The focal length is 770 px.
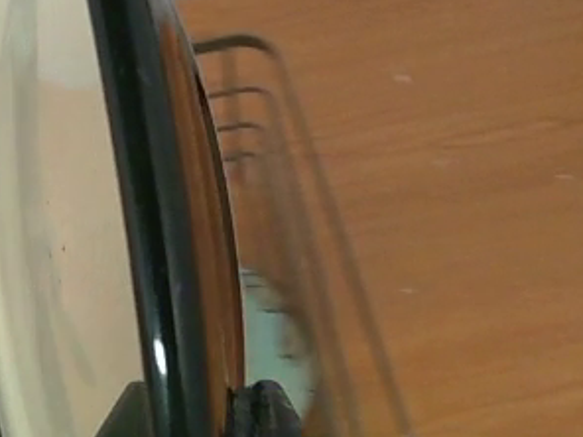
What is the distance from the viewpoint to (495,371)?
456 mm

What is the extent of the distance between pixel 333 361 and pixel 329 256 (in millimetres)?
68

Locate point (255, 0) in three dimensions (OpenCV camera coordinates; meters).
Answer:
(-0.030, -0.179, 0.623)

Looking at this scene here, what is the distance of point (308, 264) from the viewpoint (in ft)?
1.62

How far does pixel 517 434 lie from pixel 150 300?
401 mm

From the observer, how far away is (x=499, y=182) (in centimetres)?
52.1

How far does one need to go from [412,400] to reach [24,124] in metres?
0.32

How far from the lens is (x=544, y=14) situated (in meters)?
0.60

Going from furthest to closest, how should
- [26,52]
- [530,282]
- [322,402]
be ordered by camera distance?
[530,282]
[322,402]
[26,52]

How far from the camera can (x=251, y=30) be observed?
23.85 inches

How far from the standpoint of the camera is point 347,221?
1.674 ft

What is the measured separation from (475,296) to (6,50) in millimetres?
356

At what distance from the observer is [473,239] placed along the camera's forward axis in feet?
1.64

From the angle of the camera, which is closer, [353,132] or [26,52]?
[26,52]

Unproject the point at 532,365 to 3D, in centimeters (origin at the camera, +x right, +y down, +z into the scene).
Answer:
(13.2, 8.0, 45.7)

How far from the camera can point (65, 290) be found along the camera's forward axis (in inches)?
7.40

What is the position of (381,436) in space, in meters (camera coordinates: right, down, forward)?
(0.047, 0.117, 0.439)

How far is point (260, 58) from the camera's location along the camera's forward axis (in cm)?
58.9

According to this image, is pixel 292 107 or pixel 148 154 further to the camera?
pixel 292 107

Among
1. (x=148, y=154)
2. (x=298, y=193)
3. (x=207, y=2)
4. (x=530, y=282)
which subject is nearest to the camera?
(x=148, y=154)

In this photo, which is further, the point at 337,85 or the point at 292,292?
the point at 337,85

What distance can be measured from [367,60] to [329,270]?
0.589 feet

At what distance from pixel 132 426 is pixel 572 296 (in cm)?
43.8
